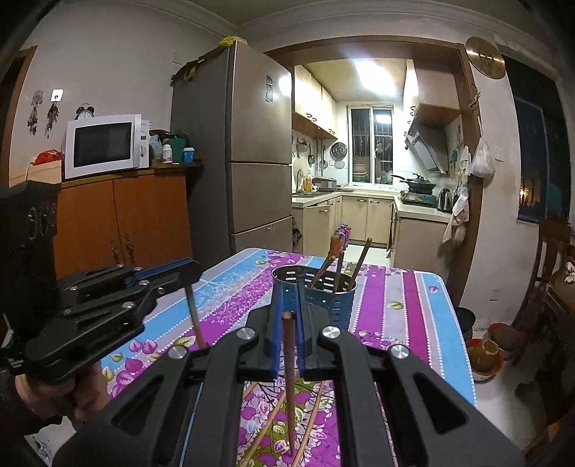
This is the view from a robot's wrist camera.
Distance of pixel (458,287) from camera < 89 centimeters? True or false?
False.

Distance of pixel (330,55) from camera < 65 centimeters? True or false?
False.

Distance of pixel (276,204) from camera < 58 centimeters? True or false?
False.

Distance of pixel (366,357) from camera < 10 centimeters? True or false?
True.

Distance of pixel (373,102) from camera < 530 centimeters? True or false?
True.

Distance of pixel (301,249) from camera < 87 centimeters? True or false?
False.

